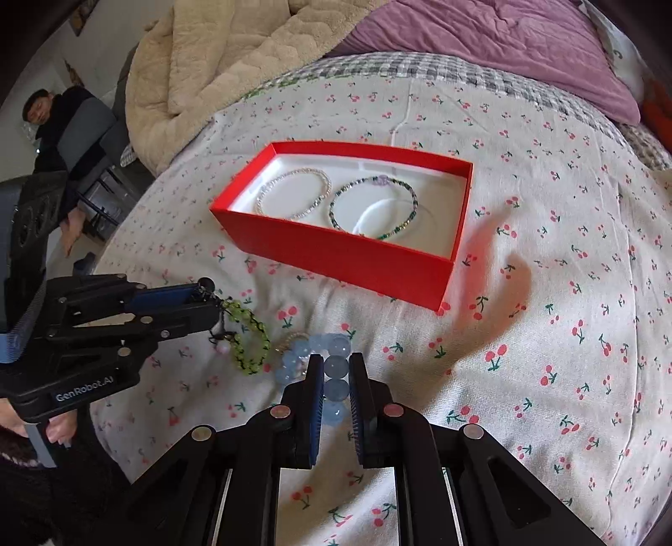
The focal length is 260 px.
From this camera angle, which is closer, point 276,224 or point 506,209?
point 276,224

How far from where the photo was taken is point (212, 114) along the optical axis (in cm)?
41.3

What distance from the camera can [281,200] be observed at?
0.633 feet

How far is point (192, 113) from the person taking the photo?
1.395 feet

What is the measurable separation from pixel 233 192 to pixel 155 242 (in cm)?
18.2

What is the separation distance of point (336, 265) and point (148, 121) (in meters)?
0.868

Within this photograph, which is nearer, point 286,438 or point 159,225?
point 286,438

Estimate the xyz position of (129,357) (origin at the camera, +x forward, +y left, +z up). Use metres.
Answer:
(0.085, 0.092, -0.027)

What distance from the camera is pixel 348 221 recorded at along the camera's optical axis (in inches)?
6.61

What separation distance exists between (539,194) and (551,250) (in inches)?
2.56

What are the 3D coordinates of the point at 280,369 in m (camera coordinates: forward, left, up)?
(0.167, 0.038, -0.050)

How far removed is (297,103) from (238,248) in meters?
0.284

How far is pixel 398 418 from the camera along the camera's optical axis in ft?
0.242

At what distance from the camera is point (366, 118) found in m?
0.283

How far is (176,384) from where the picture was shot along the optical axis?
17.5 cm

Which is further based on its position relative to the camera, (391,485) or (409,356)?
(409,356)

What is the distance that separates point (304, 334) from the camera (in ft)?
0.576
